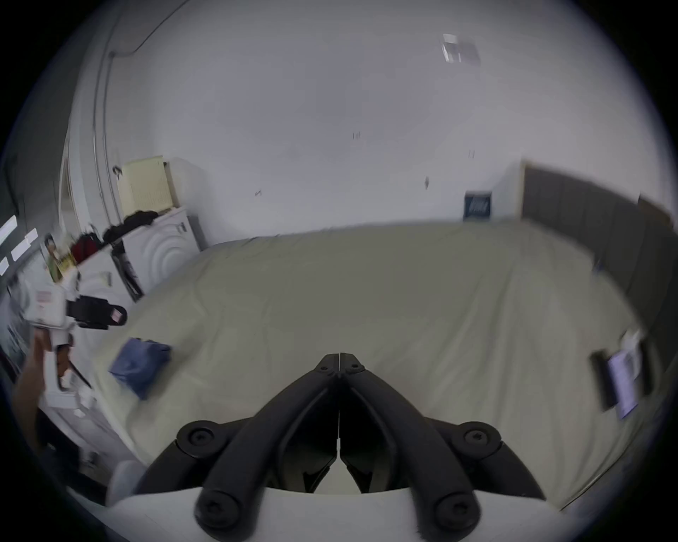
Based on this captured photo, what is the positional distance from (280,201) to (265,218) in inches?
6.56

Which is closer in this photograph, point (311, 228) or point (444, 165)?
point (444, 165)

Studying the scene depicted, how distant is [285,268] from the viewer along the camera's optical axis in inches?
28.81

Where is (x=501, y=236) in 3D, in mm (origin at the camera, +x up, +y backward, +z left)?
(155, -686, -713)

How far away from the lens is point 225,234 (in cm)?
136.2

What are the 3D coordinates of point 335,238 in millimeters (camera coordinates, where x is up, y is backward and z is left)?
(160, -949, 18)

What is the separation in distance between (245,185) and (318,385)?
1363 millimetres

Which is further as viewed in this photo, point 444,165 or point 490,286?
point 444,165

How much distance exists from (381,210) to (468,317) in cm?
82.0

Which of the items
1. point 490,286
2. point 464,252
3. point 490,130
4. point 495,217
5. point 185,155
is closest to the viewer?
point 490,286

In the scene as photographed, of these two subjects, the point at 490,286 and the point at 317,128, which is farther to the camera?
the point at 317,128

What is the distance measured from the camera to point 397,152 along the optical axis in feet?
2.956

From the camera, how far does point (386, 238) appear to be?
0.846 meters

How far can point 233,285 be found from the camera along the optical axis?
67.0 cm

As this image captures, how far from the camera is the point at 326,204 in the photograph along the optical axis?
111.3 centimetres

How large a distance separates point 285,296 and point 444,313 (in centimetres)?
42.5

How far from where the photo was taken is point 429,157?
34.56 inches

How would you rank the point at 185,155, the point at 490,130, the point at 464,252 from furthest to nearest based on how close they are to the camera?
the point at 185,155 > the point at 490,130 > the point at 464,252

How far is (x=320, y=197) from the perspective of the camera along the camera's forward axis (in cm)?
110.1

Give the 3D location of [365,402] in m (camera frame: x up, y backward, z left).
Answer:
(-0.050, -0.066, -0.010)

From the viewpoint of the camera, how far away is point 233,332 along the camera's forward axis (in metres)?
0.451

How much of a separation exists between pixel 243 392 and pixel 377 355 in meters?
0.266

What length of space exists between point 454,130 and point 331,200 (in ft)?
2.617
